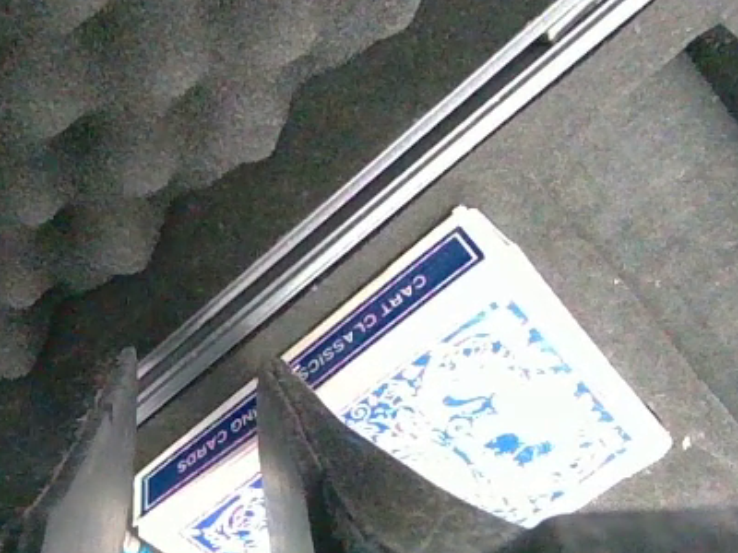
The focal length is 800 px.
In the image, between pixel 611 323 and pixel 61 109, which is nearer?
pixel 61 109

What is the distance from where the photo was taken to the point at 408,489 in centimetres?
8.7

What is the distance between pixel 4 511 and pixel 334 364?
0.281 ft

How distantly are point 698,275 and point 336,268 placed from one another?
8.7 centimetres

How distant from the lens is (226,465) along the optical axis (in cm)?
16.0

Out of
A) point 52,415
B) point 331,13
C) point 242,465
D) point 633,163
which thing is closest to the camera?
point 52,415

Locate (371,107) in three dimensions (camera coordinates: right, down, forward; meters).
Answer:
(0.000, -0.031, 0.148)

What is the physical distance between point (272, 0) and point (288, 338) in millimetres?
66

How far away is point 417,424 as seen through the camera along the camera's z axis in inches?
6.16

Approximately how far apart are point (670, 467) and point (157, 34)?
0.140 meters

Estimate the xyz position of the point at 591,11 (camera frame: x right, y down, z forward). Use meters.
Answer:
(0.038, -0.046, 0.149)

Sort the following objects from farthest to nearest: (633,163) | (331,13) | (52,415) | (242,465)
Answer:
(633,163) > (242,465) > (331,13) > (52,415)

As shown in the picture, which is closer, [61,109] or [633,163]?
[61,109]

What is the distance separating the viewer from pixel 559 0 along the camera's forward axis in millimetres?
143

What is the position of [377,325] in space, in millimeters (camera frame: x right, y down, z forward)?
(1, 9, 150)

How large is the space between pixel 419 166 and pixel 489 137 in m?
0.014

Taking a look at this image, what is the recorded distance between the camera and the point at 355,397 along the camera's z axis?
151mm

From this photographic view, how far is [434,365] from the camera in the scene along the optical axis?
5.98 inches

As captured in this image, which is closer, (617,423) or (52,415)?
(52,415)

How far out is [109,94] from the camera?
120mm

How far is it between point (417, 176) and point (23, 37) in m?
0.076

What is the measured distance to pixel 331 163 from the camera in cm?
14.8

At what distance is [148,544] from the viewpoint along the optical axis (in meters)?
0.170
